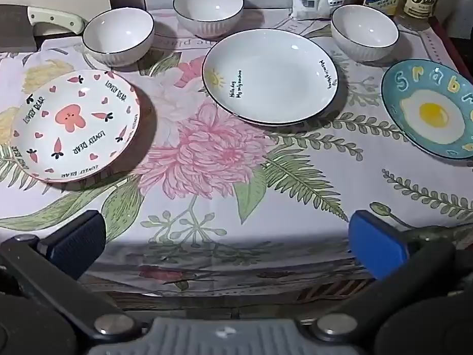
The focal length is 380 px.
Where is the white plate at (272,76) relative to the egg plate at (437,108) in the image, left or right? left
From what you can see, is the white plate at (272,76) too wide to fit between fingers opened to 97 mm? True or false? true
left or right: which way must the pink bear plate at (75,125) shift to be centred horizontally in the frame? right
